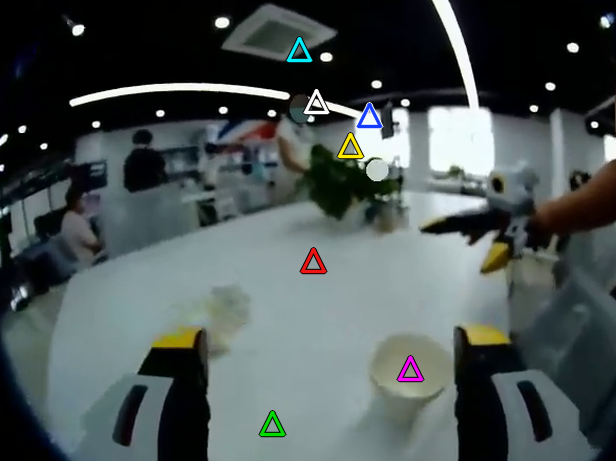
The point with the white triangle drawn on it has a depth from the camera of 4.6 m.
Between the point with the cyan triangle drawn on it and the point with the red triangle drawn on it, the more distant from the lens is the point with the cyan triangle drawn on it.
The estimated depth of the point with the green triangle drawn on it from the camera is 0.2 m.
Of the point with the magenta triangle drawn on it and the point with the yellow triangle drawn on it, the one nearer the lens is the point with the magenta triangle drawn on it.
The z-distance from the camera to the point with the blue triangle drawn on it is 5.3 m.
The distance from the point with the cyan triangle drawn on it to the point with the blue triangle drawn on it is 3.9 m.
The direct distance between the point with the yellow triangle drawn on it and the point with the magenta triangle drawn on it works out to 6.4 m.
